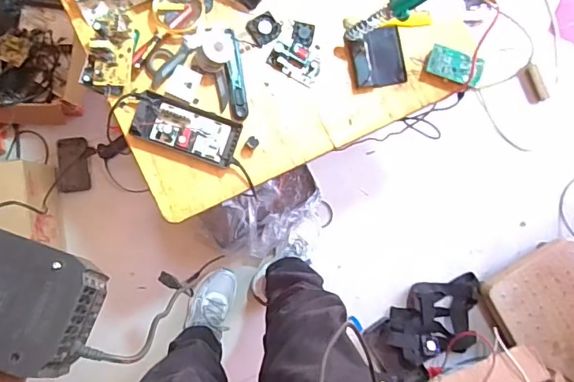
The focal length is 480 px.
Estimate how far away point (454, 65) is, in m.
0.862
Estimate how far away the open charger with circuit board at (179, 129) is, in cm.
83.2
